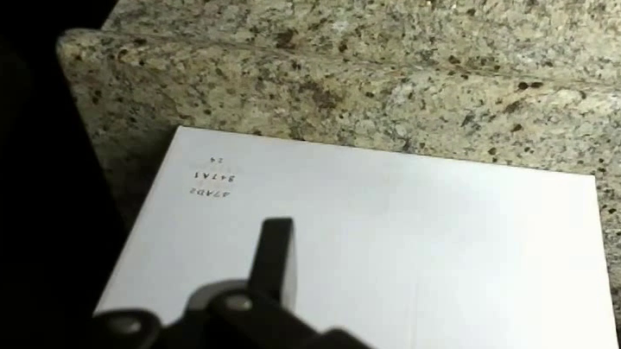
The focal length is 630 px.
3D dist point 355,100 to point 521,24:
7.2 inches
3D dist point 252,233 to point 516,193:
9.2 inches
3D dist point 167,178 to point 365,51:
8.2 inches
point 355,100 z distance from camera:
21.6 inches
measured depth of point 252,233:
20.5 inches
